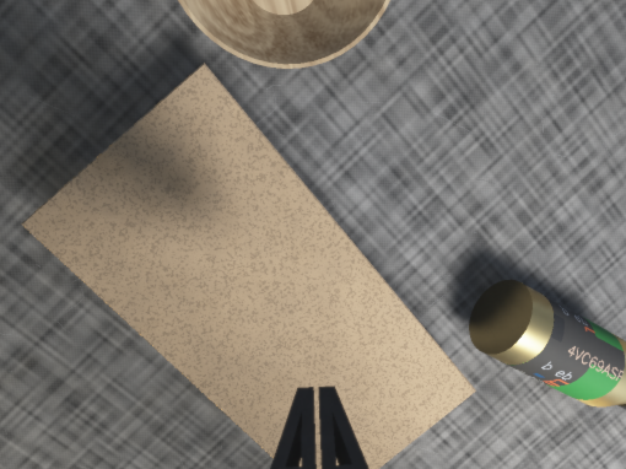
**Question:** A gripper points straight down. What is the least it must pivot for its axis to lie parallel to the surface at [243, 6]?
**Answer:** 46°

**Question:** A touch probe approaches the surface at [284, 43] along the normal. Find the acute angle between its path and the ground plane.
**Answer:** 45°

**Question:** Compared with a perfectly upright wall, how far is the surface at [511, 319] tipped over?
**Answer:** 0°

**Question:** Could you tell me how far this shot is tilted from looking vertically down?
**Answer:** 13°

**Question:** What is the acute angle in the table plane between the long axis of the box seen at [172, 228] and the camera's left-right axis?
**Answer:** 50°

